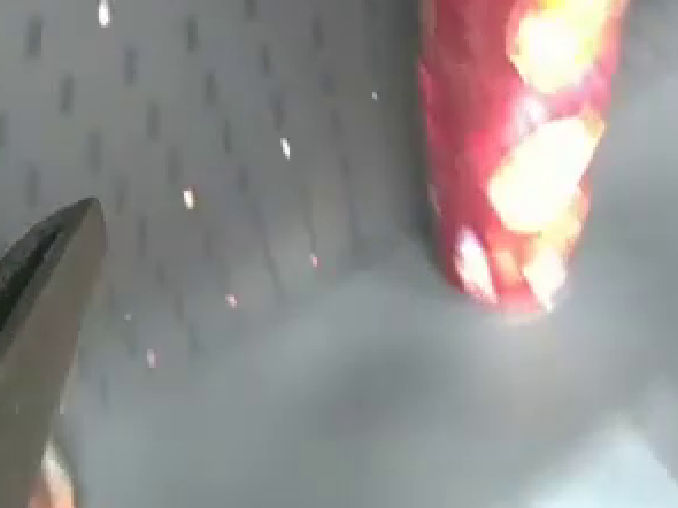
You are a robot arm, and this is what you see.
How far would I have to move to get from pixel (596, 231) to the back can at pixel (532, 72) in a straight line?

I get 6.8 inches.

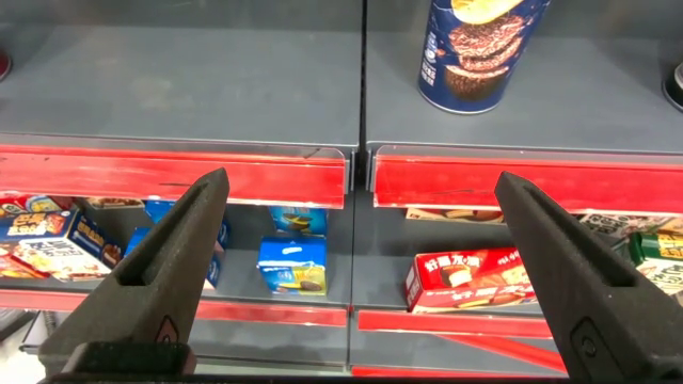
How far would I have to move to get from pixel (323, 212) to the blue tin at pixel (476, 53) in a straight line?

I get 16.0 inches.

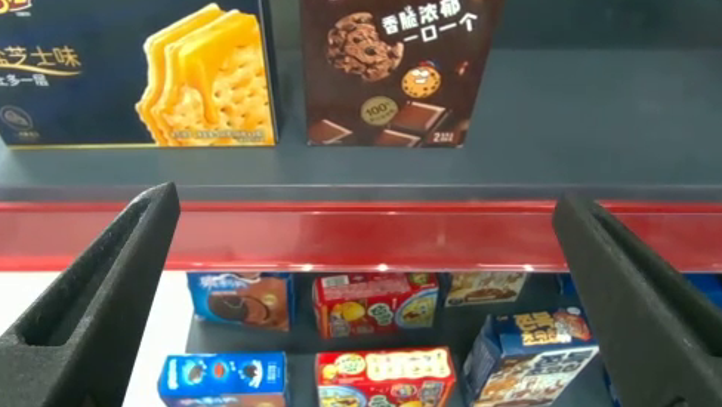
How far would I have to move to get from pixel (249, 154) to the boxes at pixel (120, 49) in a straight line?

I get 3.4 inches.

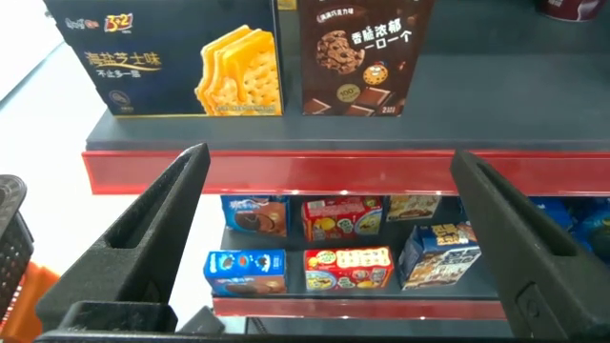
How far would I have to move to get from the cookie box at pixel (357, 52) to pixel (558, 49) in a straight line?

I get 11.1 inches.

